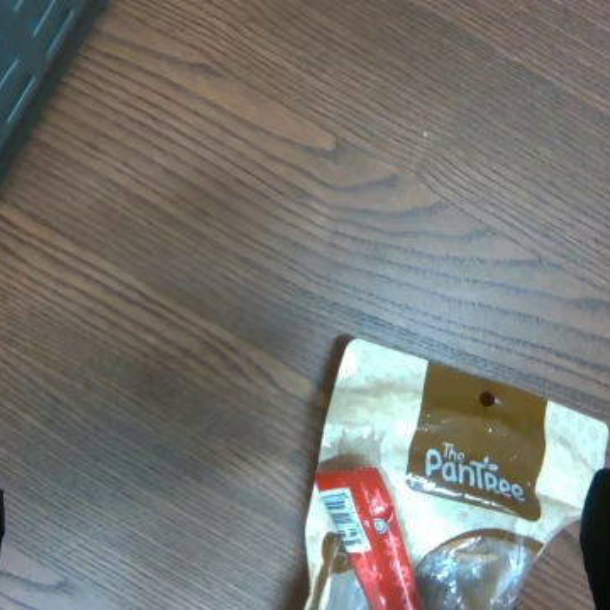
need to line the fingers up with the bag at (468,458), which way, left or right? right
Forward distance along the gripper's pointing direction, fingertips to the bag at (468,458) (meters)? 0.152 meters
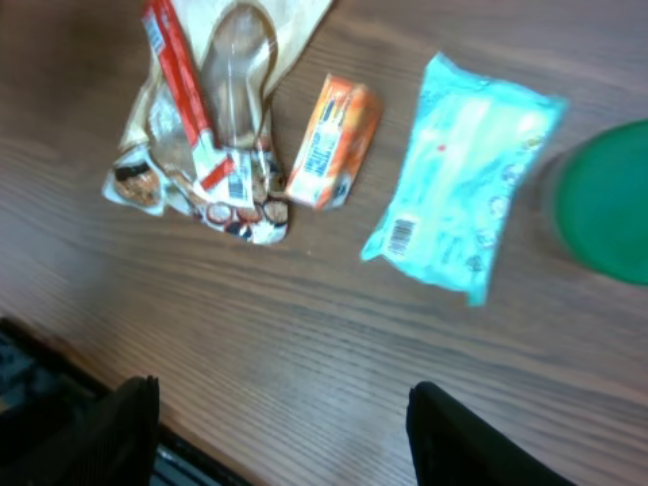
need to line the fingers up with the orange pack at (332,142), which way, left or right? right
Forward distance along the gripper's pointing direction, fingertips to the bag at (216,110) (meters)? 0.249 meters
